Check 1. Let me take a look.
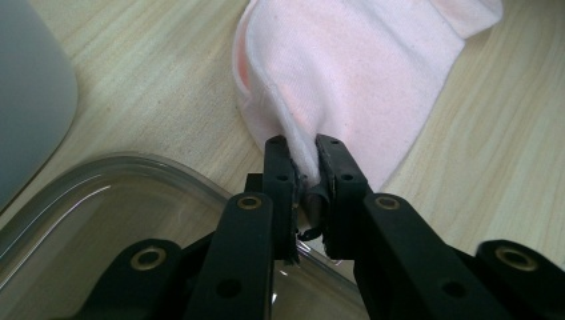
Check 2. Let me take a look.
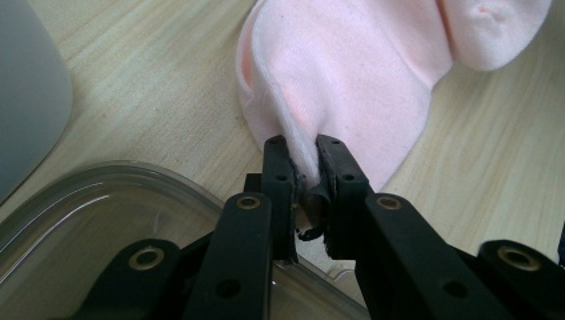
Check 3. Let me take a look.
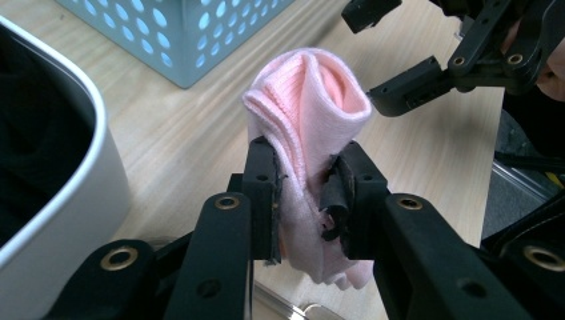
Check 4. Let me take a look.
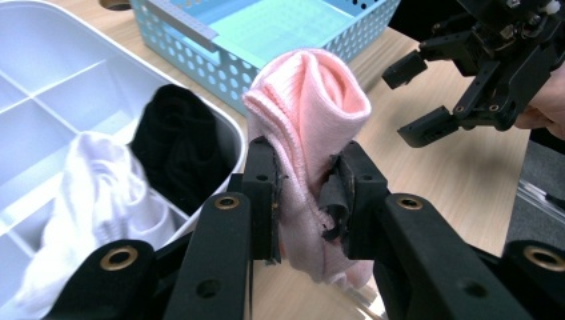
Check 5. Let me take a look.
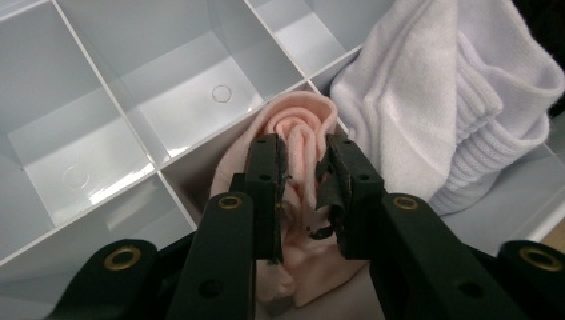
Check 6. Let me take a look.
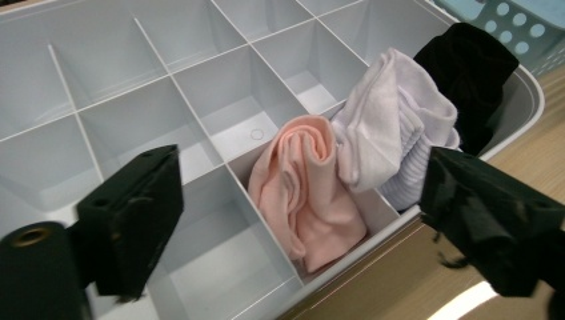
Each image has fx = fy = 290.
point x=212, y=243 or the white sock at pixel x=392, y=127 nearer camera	The white sock at pixel x=392, y=127.
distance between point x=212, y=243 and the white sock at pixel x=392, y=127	0.135 m.
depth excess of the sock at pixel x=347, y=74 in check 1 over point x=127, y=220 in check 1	0.022 m.
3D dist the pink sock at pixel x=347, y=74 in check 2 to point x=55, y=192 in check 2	0.108 m.
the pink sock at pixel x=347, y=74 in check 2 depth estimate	0.112 m.
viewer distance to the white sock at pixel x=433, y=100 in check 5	0.092 m.
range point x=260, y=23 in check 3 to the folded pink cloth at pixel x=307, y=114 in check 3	0.174 m.
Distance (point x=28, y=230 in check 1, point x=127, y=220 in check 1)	0.028 m.
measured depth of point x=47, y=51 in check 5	0.122 m.
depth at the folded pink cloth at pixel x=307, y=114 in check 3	0.090 m.
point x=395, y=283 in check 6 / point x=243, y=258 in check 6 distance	0.100 m.
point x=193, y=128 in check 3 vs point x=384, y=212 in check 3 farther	Point x=193, y=128 in check 3.
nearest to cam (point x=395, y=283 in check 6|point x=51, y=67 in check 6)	Point x=395, y=283 in check 6.
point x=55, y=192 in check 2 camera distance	0.090 m.
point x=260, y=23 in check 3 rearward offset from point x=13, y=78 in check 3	0.149 m.
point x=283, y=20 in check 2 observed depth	0.106 m.
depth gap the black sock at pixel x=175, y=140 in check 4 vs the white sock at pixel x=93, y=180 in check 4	0.029 m.
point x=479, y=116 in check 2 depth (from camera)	0.151 m.
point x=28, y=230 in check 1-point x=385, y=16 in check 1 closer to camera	Point x=28, y=230 in check 1.
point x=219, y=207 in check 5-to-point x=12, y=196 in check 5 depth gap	0.054 m.
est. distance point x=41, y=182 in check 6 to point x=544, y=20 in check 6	0.366 m.
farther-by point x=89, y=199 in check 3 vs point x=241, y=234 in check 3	0.035 m.
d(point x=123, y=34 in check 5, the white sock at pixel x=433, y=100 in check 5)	0.139 m.
